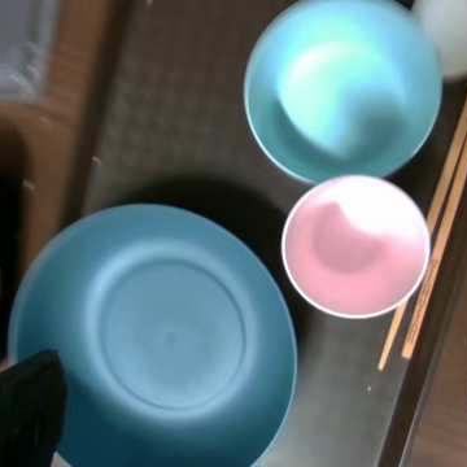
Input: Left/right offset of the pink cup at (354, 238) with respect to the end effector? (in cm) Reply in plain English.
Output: The arm's lateral step to align the jaws with the pink cup at (354, 238) is 5.2 cm right.
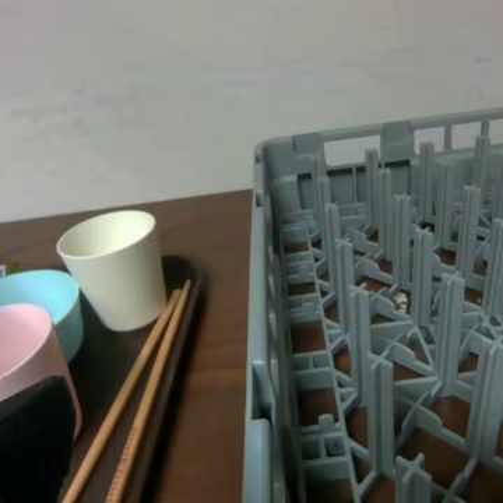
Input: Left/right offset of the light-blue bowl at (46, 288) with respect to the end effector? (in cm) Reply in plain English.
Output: The arm's lateral step to align the jaws with the light-blue bowl at (46, 288) is 20.7 cm left.
